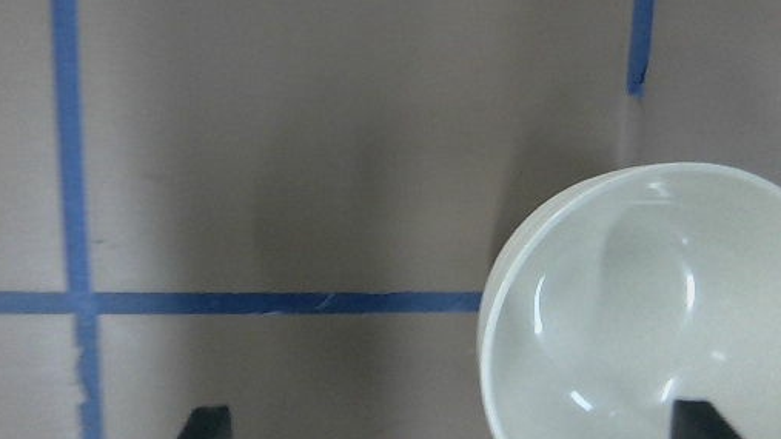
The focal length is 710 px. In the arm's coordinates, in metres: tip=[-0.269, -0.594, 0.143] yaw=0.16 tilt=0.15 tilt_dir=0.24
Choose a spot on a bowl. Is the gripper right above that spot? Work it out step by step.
Bowl: at (658, 282)
Where the gripper would land: (367, 255)
Offset right in the picture ~ 0.136 m
Offset up in the picture ~ -0.019 m
Picture right, in the arm's axes = (cos(yaw), sin(yaw)) = (cos(0.16), sin(0.16)) = (0.987, 0.159)
Picture up, in the arm's axes = (-sin(yaw), cos(yaw)) = (-0.159, 0.987)
Move = offset right * picture right + offset up * picture up = 0.136 * (0.987, 0.159) + (-0.019) * (-0.159, 0.987) = (0.137, 0.003) m
New position = tip + move = (-0.269, -0.594) + (0.137, 0.003) = (-0.132, -0.591) m
Distance to move = sqrt(0.137**2 + 0.003**2) = 0.137 m
Lined up (within 0.02 m)? 0.137 >= 0.02, so no
